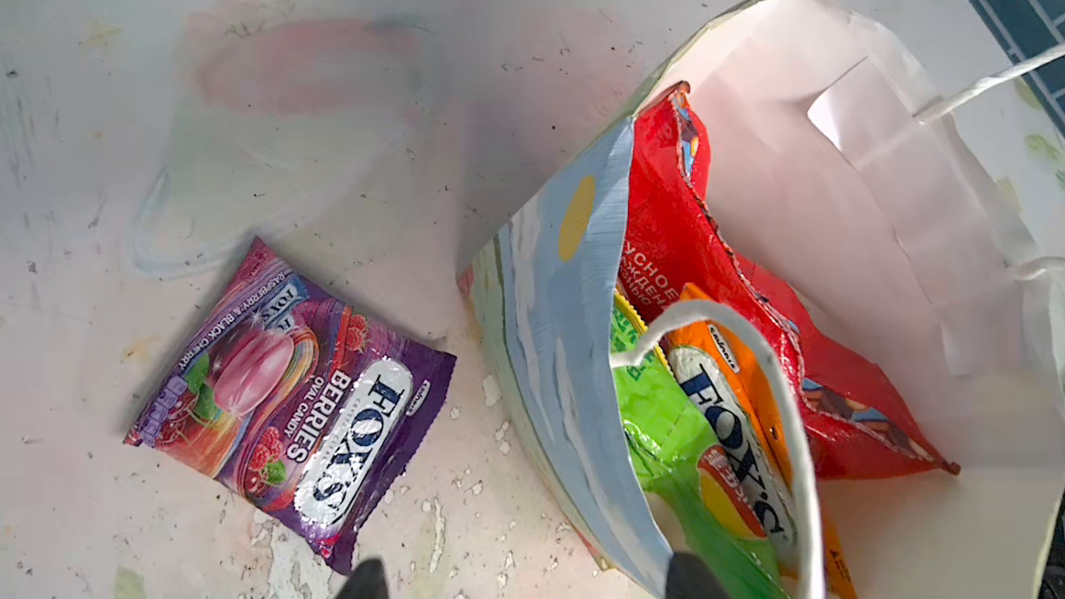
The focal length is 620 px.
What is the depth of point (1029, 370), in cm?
22.9
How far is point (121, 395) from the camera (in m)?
0.39
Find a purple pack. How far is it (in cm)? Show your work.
Position in the image: (294, 407)
Edge pixels: (191, 338), (403, 469)
Size in pixels = √((403 - 191)² + (469 - 338)²) = 249 px
Physical size ≈ 15.2 cm
Distance = focal length · physical size / size in pixels = 620 · 15.2 / 249 = 37.8 cm
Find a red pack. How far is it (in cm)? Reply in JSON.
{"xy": [869, 441], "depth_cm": 26.5}
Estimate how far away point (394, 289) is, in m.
0.44
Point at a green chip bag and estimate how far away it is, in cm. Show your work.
Position in the image: (686, 476)
Edge pixels: (672, 512), (735, 479)
Size in pixels = √((735 - 672)² + (512 - 479)²) = 71 px
Physical size ≈ 3.1 cm
Distance = focal length · physical size / size in pixels = 620 · 3.1 / 71 = 27.1 cm
